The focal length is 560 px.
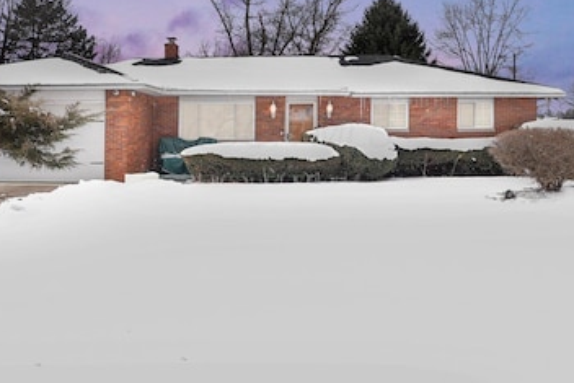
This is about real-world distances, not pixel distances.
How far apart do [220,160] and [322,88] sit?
5.60 meters

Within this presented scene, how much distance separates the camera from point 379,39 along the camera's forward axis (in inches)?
1175

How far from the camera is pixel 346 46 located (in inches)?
1251

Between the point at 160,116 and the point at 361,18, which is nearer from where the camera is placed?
the point at 160,116

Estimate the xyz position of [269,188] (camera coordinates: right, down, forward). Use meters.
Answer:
(-0.37, -0.09, 11.93)

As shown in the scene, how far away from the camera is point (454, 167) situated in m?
15.9

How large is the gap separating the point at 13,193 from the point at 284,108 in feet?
28.1

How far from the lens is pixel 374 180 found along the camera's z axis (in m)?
14.7

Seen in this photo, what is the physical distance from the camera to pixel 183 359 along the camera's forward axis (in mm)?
3710

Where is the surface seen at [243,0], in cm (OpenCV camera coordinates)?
(-248, -1087, 3110)

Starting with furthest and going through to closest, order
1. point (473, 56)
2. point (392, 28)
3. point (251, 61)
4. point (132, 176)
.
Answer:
point (473, 56), point (392, 28), point (251, 61), point (132, 176)

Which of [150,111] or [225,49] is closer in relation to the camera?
[150,111]

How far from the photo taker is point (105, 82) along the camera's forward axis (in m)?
14.6

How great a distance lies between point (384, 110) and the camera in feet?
60.0

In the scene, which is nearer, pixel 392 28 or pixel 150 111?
pixel 150 111

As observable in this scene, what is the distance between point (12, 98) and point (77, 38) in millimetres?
29861

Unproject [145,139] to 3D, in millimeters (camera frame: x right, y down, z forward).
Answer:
(-4218, -1586, 16765)

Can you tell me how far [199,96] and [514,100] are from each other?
407 inches

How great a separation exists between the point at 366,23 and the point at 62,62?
18726mm

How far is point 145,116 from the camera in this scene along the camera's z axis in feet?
55.3

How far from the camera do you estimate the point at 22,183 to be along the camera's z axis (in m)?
15.0

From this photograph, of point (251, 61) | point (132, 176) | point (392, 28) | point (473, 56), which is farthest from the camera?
point (473, 56)

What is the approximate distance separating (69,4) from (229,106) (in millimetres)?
21738
